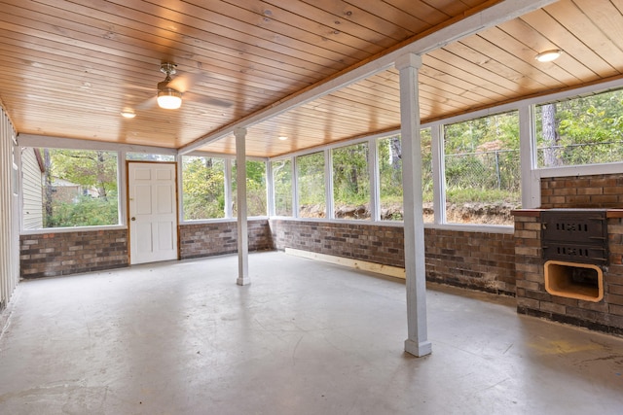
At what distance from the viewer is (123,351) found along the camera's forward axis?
297 cm

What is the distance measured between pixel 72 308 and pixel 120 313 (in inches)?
29.1

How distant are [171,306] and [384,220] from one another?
3687mm

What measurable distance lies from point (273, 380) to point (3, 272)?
3.83m

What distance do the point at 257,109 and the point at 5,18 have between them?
2.66m

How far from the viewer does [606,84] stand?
355 centimetres

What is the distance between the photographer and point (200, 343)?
310 centimetres

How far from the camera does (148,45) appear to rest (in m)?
2.68

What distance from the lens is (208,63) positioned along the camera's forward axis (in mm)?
3078

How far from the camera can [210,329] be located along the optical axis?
135 inches

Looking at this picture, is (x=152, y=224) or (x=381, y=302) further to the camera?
(x=152, y=224)

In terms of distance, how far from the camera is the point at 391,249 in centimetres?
587

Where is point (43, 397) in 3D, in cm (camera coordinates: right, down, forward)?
(-177, 125, 228)

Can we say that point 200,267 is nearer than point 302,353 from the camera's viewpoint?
No

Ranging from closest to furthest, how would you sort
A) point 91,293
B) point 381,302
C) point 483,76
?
1. point 483,76
2. point 381,302
3. point 91,293

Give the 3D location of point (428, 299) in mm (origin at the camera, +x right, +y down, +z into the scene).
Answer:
(1454, 1147, 4293)

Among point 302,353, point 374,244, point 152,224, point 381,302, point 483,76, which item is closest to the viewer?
point 302,353

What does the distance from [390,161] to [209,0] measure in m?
4.43

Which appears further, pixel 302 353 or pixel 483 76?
pixel 483 76

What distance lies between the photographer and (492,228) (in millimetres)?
4527

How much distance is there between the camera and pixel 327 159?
7359mm

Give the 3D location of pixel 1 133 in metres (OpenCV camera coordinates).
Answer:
(-3.71, -0.88, 4.14)

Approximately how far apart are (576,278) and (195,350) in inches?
154
